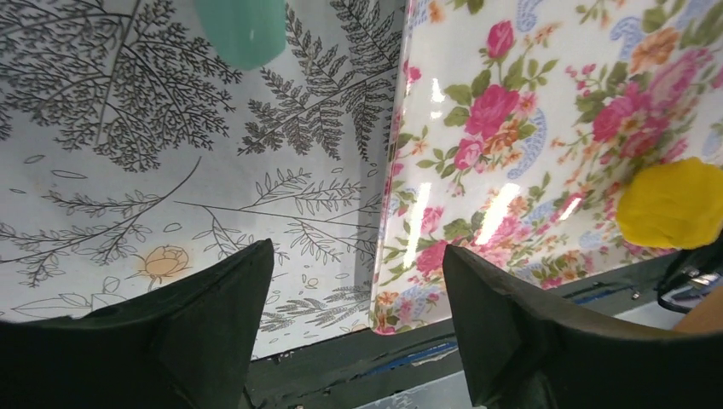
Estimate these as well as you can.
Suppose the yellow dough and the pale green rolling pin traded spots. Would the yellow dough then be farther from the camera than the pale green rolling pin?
No.
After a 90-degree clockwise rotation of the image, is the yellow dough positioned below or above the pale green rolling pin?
Below.
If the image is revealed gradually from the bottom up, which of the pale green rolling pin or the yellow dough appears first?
The yellow dough.
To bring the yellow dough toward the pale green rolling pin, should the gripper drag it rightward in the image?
No.
